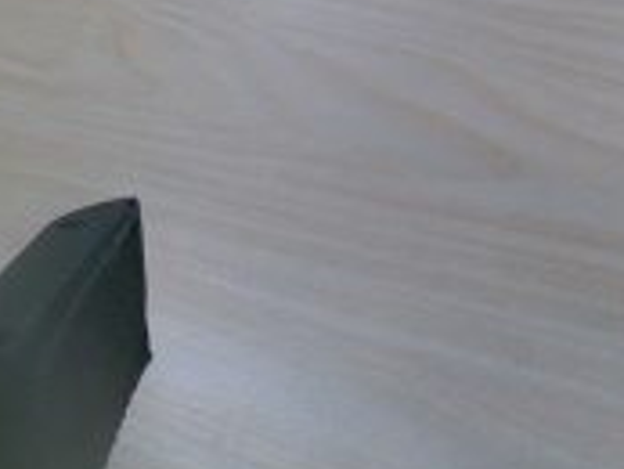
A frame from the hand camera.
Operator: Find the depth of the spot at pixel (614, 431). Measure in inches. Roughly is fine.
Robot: In camera coordinates, the spot at pixel (614, 431) has a depth of 5 in.
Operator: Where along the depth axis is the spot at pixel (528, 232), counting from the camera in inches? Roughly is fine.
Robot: Measured from the camera, the spot at pixel (528, 232) is 6 in away.
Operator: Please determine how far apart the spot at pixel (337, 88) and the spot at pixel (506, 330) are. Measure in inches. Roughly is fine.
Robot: Straight-line distance, the spot at pixel (337, 88) to the spot at pixel (506, 330): 3 in.
